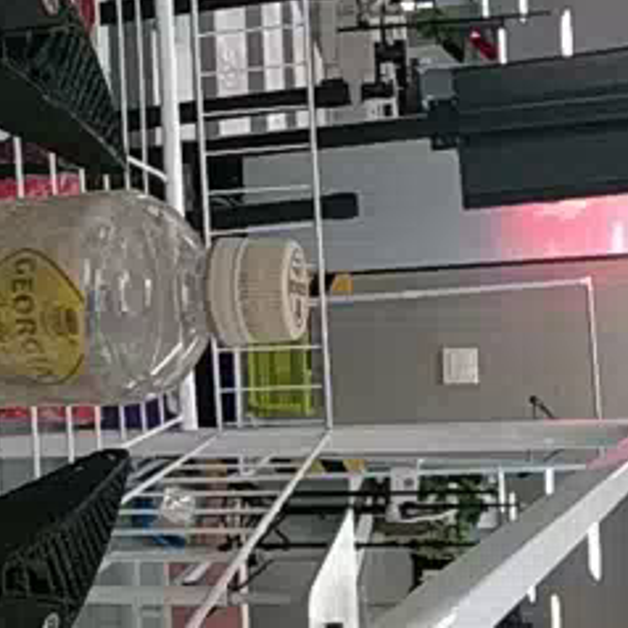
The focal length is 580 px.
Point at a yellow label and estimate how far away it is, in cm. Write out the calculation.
Pixel: (27, 317)
Endpoints: (22, 249), (22, 381)
Span in the image = 381 - 249 = 132 px
Physical span: about 3.5 cm
Distance from the camera = focal length * physical span / span in the image = 580 * 3.5 / 132 = 15.4 cm
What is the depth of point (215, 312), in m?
0.156
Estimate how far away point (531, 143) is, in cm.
130.4
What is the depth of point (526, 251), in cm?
201.5
